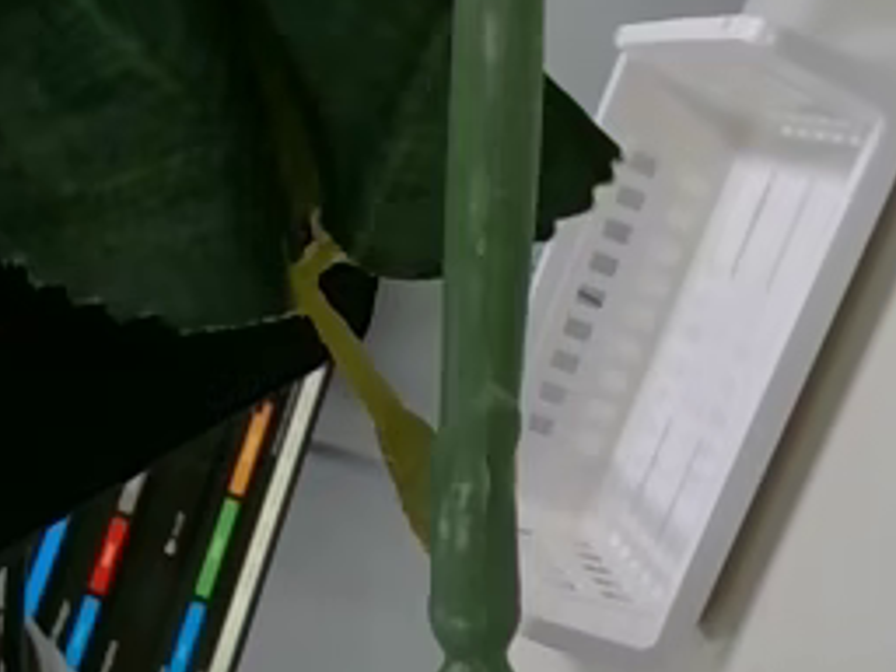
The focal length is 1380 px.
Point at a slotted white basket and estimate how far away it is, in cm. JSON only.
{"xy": [698, 376], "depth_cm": 92.2}
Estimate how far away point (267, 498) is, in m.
2.143
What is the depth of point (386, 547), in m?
2.629
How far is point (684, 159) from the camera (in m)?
0.966
